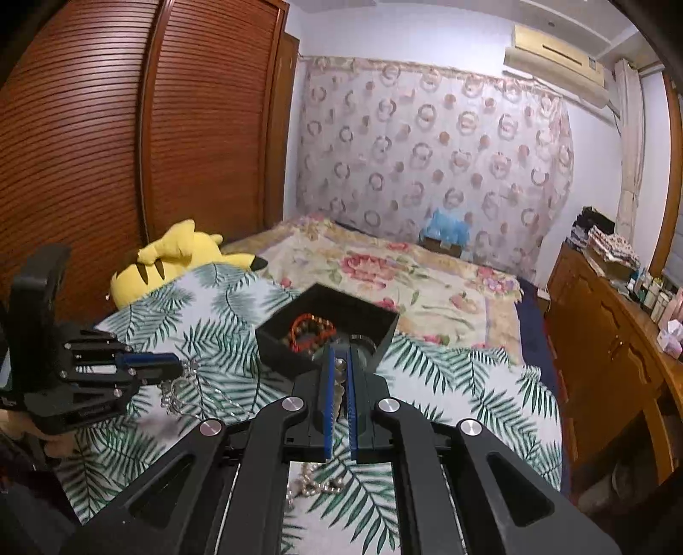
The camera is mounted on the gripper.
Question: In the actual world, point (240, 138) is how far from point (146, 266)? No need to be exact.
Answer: Close to 32 inches.

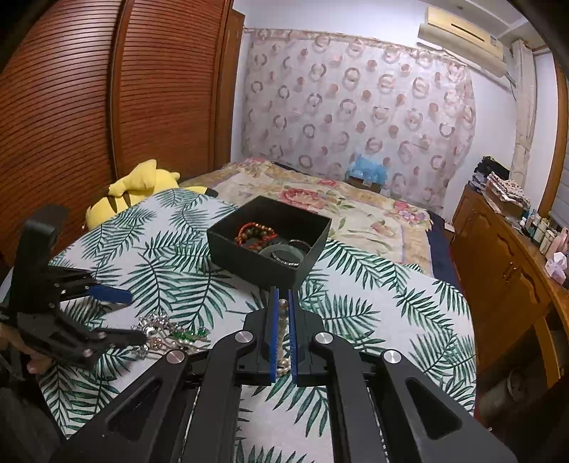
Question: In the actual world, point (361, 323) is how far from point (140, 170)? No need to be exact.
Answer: Close to 32 inches.

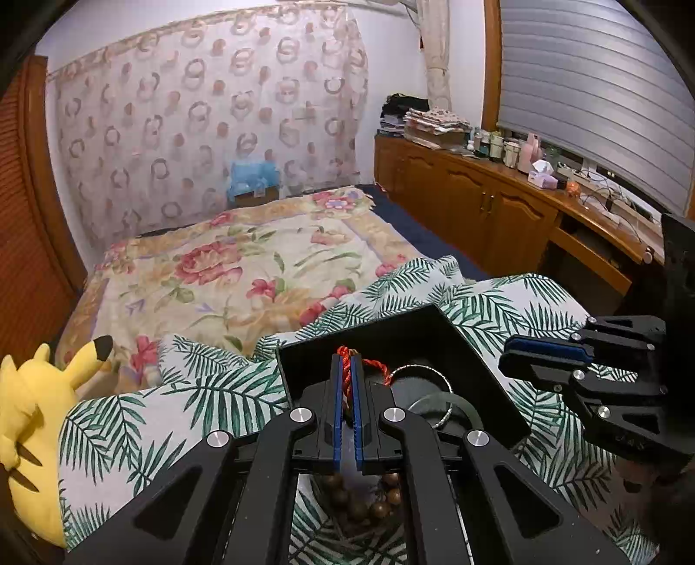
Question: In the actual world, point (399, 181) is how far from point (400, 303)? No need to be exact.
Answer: Close to 60 inches.

